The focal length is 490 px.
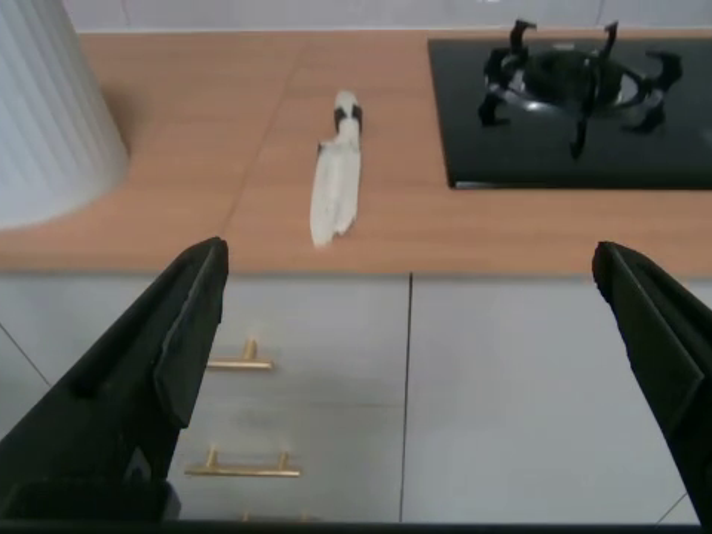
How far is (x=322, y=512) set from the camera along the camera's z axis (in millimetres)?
778

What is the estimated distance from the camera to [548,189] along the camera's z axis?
40.5cm

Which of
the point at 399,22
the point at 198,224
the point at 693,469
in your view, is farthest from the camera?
the point at 399,22

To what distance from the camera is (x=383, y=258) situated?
1.160ft

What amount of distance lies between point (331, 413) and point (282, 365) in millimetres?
104

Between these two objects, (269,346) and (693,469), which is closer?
(693,469)

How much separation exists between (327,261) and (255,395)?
0.741ft

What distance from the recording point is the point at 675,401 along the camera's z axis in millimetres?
89

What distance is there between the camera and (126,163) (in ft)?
1.532

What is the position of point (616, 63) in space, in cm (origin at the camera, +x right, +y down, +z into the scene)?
(30.5, -23.9, 54.6)

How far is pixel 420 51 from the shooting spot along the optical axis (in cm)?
67.2

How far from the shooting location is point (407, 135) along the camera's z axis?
0.486 meters

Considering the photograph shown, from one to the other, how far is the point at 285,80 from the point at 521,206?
0.361m

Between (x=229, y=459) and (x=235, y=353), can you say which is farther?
(x=229, y=459)

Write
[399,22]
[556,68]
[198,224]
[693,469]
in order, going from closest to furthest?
[693,469] < [198,224] < [556,68] < [399,22]

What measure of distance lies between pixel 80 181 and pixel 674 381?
45.8 cm

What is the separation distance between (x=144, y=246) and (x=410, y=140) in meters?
0.263

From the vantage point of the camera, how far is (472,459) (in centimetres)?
60.7

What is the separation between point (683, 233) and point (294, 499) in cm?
64.1

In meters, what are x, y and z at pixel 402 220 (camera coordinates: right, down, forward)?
(0.038, -0.037, 0.384)

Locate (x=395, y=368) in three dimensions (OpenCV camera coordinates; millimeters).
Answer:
(38, 96, 456)

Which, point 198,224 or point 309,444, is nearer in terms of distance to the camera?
point 198,224

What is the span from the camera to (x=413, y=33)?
739 mm
